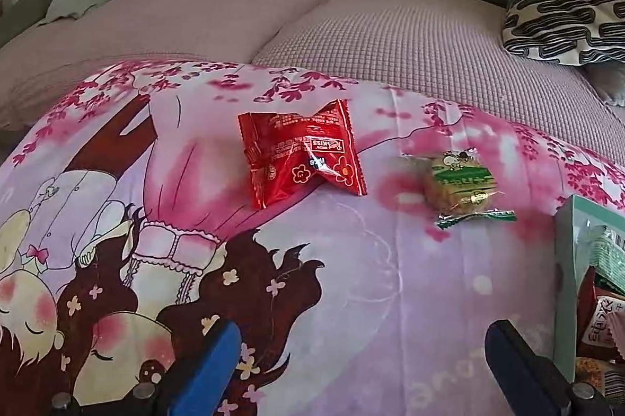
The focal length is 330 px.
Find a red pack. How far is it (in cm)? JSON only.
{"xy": [299, 153], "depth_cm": 19.6}
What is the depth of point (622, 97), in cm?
34.3
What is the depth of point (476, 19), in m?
0.451
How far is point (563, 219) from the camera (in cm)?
21.7
